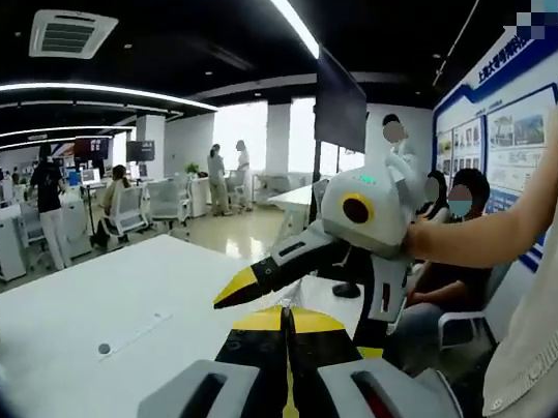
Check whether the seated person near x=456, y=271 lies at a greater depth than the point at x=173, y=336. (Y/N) Y
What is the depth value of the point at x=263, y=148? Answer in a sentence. From the look of it, the point at x=263, y=148 is 205.9 in from the camera.
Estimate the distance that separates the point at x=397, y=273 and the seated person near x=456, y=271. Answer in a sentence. A string stretched from the point at x=397, y=273 to the seated person near x=456, y=271 would measure 40.5 in.
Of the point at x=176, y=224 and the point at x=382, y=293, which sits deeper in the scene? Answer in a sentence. When the point at x=176, y=224 and the point at x=382, y=293 are compared by camera distance, the farther is the point at x=176, y=224.
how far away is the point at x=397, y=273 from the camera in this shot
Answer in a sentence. The estimated depth of the point at x=397, y=273 from the camera is 6.2 in.
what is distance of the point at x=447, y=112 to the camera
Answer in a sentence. Seen from the camera, the point at x=447, y=112 lies at a depth of 100.6 in.
